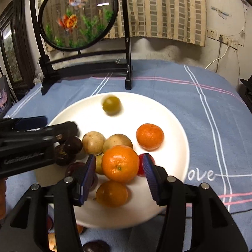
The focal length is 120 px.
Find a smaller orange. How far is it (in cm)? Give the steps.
Location: (150, 136)
Edge pixels: (137, 128), (161, 144)
Size in the image = sqrt((161 - 137)**2 + (144 - 128)**2) = 29 px
Real size ~ 4.4 cm
Depth = focal length * real size / size in the image = 120 * 4.4 / 29 = 18.2 cm
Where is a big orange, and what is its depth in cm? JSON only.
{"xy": [120, 163], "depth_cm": 12.4}
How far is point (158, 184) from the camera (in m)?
0.068
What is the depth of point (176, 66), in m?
0.406
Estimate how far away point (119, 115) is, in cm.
24.6
